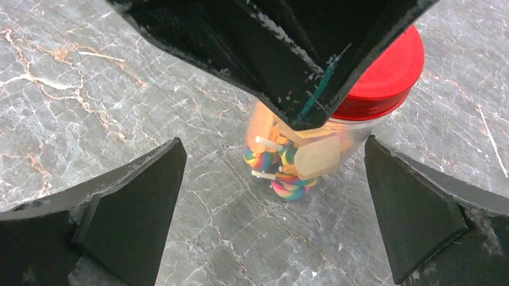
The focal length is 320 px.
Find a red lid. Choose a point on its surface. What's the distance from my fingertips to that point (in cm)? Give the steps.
Where the fingertips would meet: pixel (273, 144), depth ~ 15.0 cm
Red lid: pixel (377, 94), depth ~ 10.9 cm
Forward = object depth - fingertip depth = 10.9 - 15.0 = -4.1 cm
Right of the fingertips ~ 3.6 cm
Down from the fingertips ~ -2.1 cm
Distance = sqrt(forward**2 + right**2 + down**2) = sqrt((-4.1)**2 + 3.6**2 + (-2.1)**2) = 5.8 cm
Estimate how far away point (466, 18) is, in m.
0.361
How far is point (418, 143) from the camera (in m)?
0.258
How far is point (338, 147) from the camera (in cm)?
14.6
